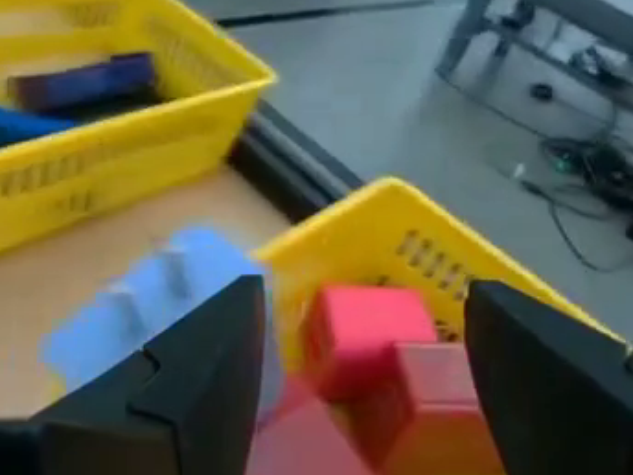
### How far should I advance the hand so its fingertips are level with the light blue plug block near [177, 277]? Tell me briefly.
0.6 in or so.

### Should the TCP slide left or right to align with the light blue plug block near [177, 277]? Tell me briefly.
Left, I think.

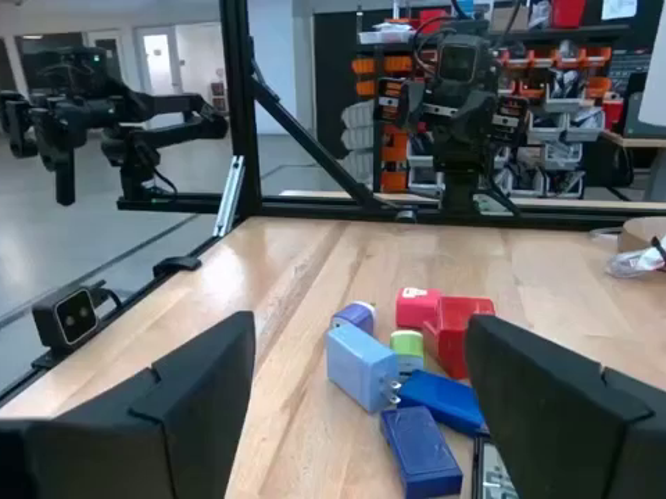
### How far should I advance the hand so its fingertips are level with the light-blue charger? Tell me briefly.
7.1 in or so.

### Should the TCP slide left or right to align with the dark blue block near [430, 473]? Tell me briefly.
Right, I think.

